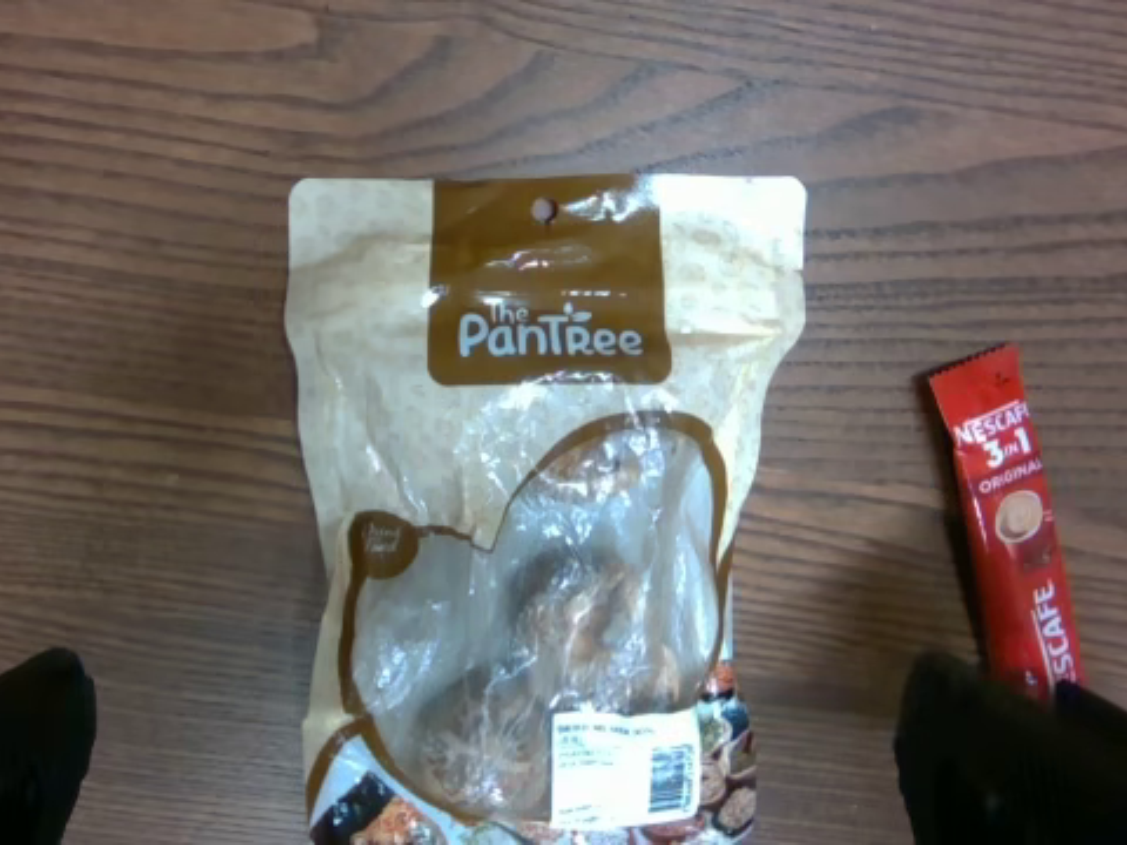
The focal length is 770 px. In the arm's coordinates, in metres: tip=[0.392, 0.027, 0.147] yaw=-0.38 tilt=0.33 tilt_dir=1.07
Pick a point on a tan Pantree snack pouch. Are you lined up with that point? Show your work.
Tan Pantree snack pouch: at (543, 325)
Going straight down, the gripper lands at: (462, 481)
Gap right in the image ≈ 0.023 m
Gap up in the image ≈ 0.046 m
Image right, in the arm's axes = (cos(yaw), sin(yaw)) = (cos(-0.38), sin(-0.38)) = (0.929, -0.371)
Image up, in the arm's axes = (-sin(yaw), cos(yaw)) = (0.371, 0.929)
Move = gap right × image right + gap up × image up = 0.023 × (0.929, -0.371) + 0.046 × (0.371, 0.929) = (0.038, 0.034) m
Target = tip + move = (0.392, 0.027) + (0.038, 0.034) = (0.430, 0.061) m
Length of the move = √(0.038² + 0.034²) = 0.051 m
Lined up (within 0.02 m)? 0.051 ≥ 0.02, so no
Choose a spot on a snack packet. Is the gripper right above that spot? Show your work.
Snack packet: at (977, 386)
Going straight down, the gripper lands at: (462, 481)
Gap right in the image ≈ 0.166 m
Gap up in the image ≈ 0.027 m
Image right, in the arm's axes = (cos(yaw), sin(yaw)) = (cos(-0.38), sin(-0.38)) = (0.929, -0.371)
Image up, in the arm's axes = (-sin(yaw), cos(yaw)) = (0.371, 0.929)
Move = gap right × image right + gap up × image up = 0.166 × (0.929, -0.371) + 0.027 × (0.371, 0.929) = (0.164, -0.037) m
Target = tip + move = (0.392, 0.027) + (0.164, -0.037) = (0.556, -0.010) m
Length of the move = √(0.164² + (-0.037)²) = 0.168 m
Lined up (within 0.02 m)? 0.168 ≥ 0.02, so no
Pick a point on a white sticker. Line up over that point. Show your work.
White sticker: at (623, 754)
Going straight down, the gripper lands at: (462, 481)
Gap right in the image ≈ 0.049 m
Gap up in the image ≈ -0.086 m
Image right, in the arm's axes = (cos(yaw), sin(yaw)) = (cos(-0.38), sin(-0.38)) = (0.929, -0.371)
Image up, in the arm's axes = (-sin(yaw), cos(yaw)) = (0.371, 0.929)
Move = gap right × image right + gap up × image up = 0.049 × (0.929, -0.371) + (-0.086) × (0.371, 0.929) = (0.014, -0.098) m
Target = tip + move = (0.392, 0.027) + (0.014, -0.098) = (0.406, -0.071) m
Length of the move = √(0.014² + (-0.098)²) = 0.099 m
Already lined up (within 0.02 m)? 0.099 ≥ 0.02, so no
